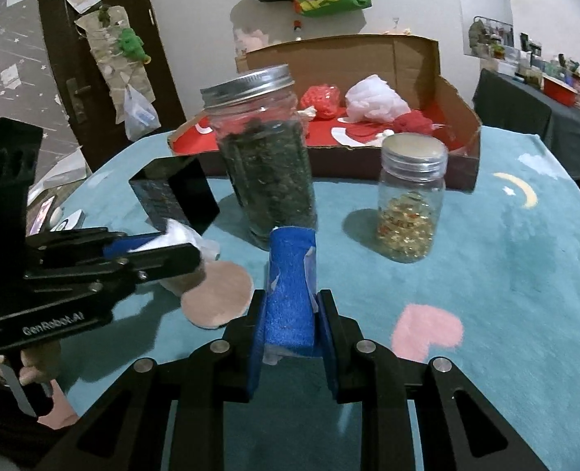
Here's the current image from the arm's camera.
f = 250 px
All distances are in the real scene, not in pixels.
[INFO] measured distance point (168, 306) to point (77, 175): 1195 mm
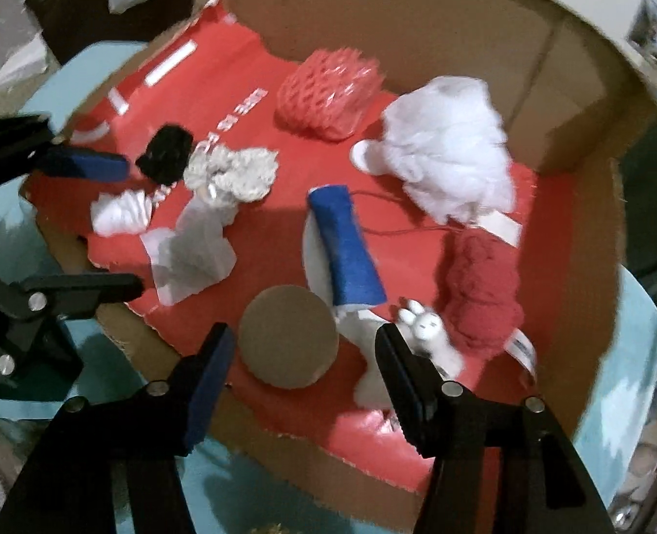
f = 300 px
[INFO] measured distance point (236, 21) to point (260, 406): 325 mm
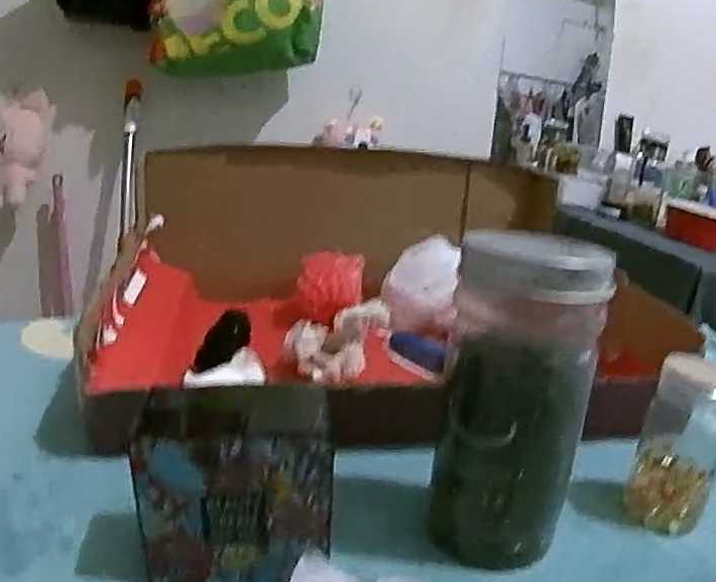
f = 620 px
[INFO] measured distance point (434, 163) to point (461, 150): 922 mm
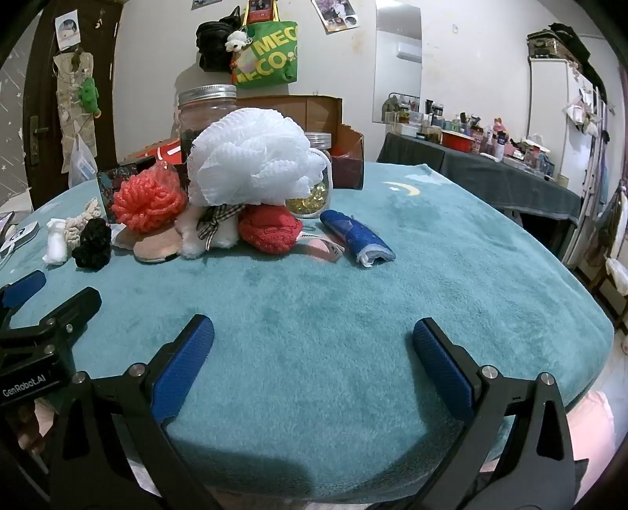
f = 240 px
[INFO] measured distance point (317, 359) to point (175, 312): 80 mm
